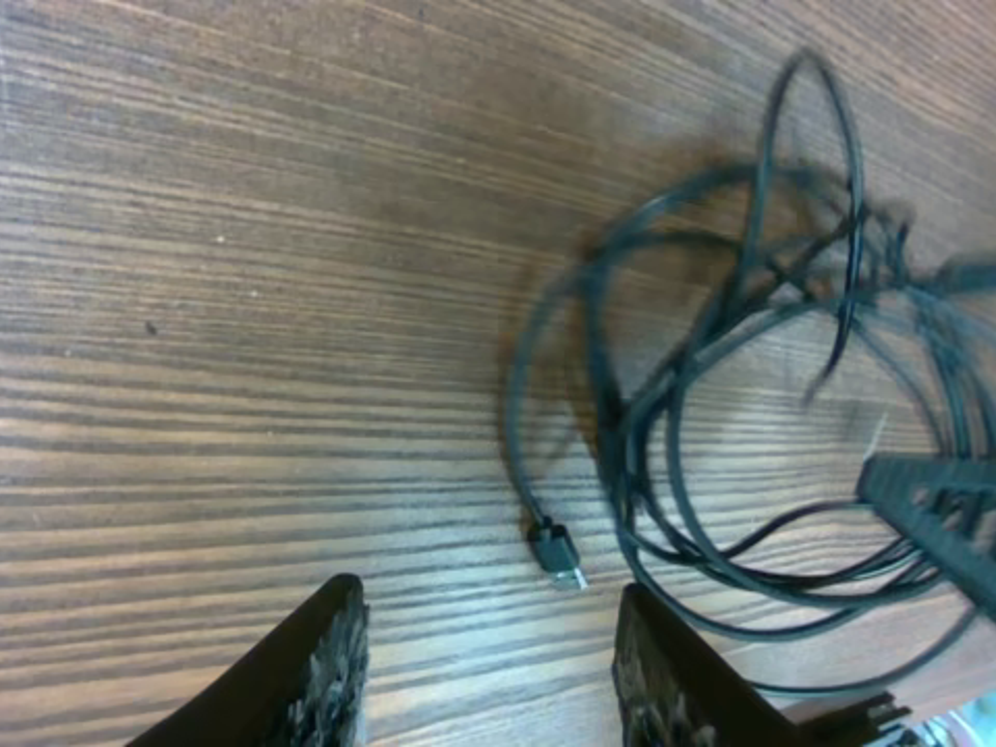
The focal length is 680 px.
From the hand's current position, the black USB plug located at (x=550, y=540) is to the right.
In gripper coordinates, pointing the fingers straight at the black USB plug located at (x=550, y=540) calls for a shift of 1.9 centimetres right and 8.8 centimetres down.
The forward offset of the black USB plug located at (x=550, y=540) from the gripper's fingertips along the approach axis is 12.1 centimetres.
